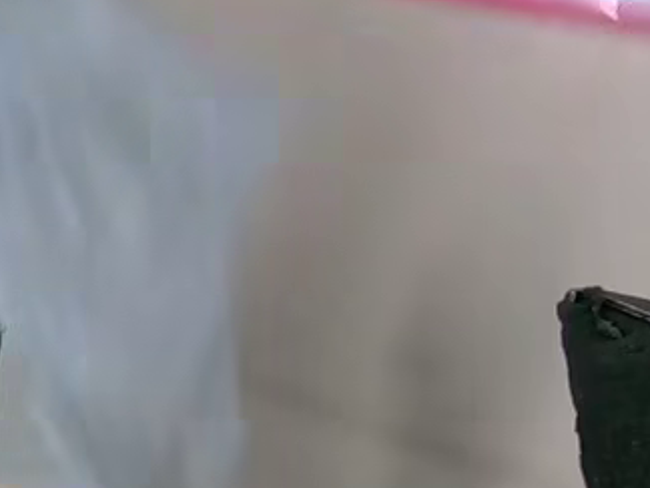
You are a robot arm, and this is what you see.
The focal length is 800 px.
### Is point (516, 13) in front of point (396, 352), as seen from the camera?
No.

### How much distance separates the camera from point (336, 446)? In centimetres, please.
Around 14.8 cm.

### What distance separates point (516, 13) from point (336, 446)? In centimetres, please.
Around 15.1 cm.

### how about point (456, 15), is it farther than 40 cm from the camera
No.

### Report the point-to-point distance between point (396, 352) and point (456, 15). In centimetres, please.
Around 12.1 cm.

